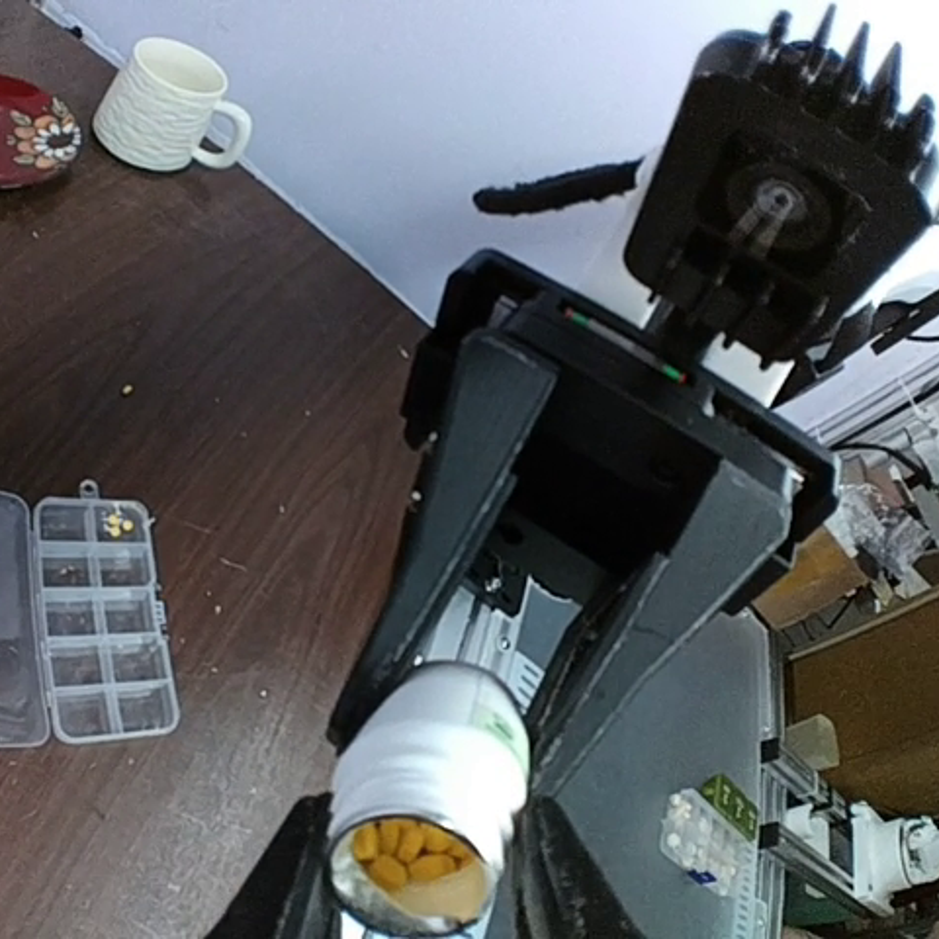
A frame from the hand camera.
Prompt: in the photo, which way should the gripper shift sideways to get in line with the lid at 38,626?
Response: left

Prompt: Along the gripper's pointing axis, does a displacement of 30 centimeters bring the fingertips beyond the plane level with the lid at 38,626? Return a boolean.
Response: true

